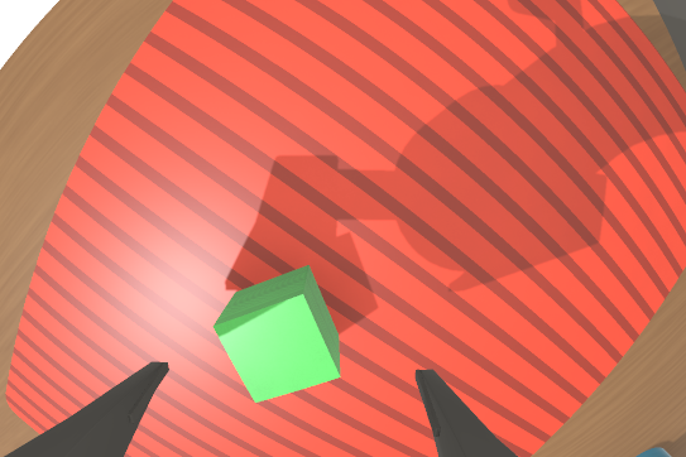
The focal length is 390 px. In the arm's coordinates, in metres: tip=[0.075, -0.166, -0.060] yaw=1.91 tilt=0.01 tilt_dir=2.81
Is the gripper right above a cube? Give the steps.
Cube: at (281, 336)
Where the gripper would land: (289, 362)
Error right in the picture ≈ -0.003 m
Error up in the picture ≈ 0.013 m
Picture right, in the arm's axes = (cos(yaw), sin(yaw)) = (cos(1.91), sin(1.91)) = (-0.333, 0.943)
Picture up, in the arm's axes = (-sin(yaw), cos(yaw)) = (-0.943, -0.333)
Move = error right · picture right + error up · picture up = -0.003 · (-0.333, 0.943) + 0.013 · (-0.943, -0.333) = (-0.011, -0.007) m
Target = tip + move = (0.075, -0.166) + (-0.011, -0.007) = (0.064, -0.173) m
Length of the move = √((-0.011)² + (-0.007)²) = 0.013 m
Lined up (within 0.02 m)? 0.013 < 0.02, so yes
